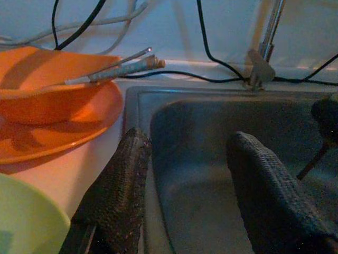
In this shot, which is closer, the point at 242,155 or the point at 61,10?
the point at 242,155

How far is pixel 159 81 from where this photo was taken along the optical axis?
43.3 centimetres

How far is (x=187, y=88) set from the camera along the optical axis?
406mm

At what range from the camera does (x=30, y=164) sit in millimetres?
199

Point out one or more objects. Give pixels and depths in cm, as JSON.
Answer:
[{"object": "orange plate", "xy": [58, 127], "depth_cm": 25.0}]

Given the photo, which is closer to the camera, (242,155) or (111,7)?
(242,155)

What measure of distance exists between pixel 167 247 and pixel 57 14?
392 millimetres

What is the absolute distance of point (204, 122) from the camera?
40.5 centimetres

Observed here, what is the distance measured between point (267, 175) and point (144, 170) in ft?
0.145

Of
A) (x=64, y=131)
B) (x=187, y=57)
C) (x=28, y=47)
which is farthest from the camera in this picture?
(x=187, y=57)

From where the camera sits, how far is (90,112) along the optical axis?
0.283 m

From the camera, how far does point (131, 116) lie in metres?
0.298

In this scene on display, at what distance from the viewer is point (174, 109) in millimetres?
368

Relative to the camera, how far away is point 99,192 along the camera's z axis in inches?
2.51

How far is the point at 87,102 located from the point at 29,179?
0.380 ft

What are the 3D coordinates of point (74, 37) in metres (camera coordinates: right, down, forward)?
(-0.149, -0.140, 0.326)

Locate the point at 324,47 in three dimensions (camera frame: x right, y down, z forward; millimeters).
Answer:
(350, -183, 482)

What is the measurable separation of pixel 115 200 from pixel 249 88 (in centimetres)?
43.1
